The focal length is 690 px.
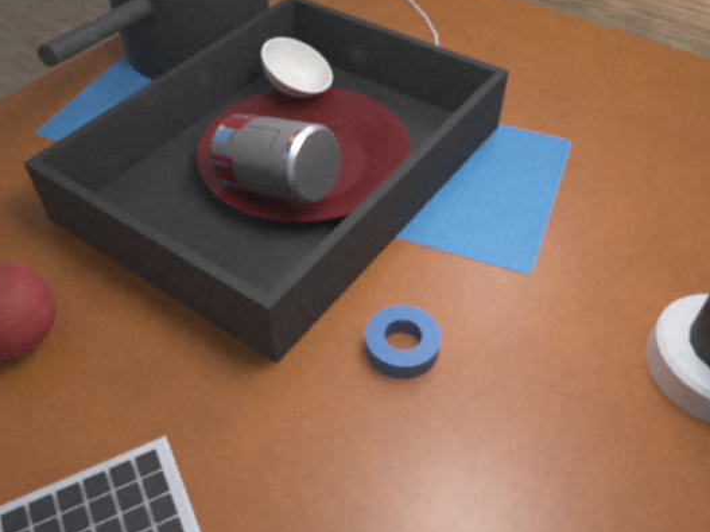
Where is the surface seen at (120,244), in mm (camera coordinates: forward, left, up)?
(622, 213, 20)

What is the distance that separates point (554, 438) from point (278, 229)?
0.321 meters

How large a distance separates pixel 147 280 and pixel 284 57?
0.327 meters

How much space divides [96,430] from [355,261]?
10.10 inches

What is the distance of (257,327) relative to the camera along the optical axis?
1.830 ft

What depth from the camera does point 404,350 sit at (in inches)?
22.40

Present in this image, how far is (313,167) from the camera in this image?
2.079 ft

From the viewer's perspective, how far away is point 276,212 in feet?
2.215

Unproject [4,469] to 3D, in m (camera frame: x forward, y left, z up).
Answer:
(0.518, 0.265, -0.154)

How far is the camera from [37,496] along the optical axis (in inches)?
19.30

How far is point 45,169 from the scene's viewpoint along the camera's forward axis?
63.4 centimetres

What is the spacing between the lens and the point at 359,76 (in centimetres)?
86.3

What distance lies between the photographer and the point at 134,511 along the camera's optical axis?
1.576ft

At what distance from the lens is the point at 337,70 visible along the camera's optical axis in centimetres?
87.2

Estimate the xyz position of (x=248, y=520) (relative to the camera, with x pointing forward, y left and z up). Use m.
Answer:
(0.494, 0.076, -0.182)
